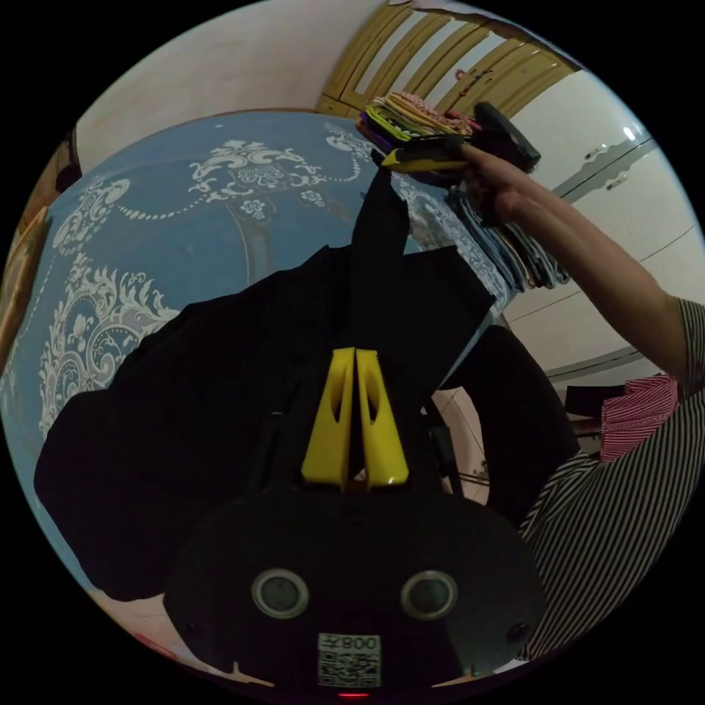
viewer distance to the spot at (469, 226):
23.9 in
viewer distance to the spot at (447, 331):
15.8 in
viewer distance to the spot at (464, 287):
18.6 in
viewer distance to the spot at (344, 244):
14.3 in
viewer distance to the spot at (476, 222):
22.8 in
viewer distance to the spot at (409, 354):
13.5 in
